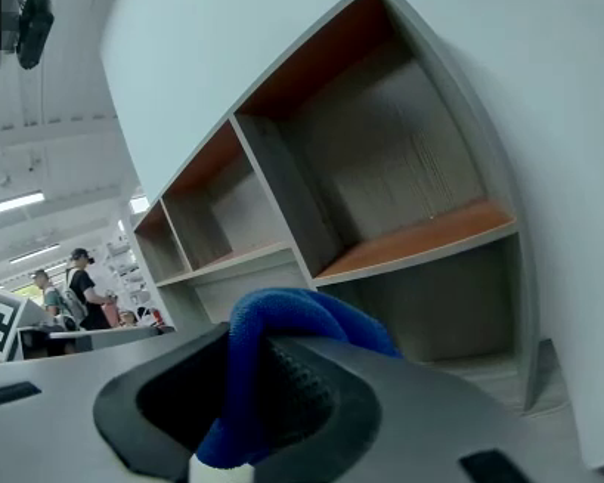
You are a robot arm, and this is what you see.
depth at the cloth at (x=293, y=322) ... 0.102m
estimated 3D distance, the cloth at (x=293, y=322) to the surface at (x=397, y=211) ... 0.313m
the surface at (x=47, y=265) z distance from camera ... 2.520m
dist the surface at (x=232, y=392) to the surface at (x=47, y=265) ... 5.237m
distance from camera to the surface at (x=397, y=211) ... 0.360m
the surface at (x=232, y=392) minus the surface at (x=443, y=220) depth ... -0.212m
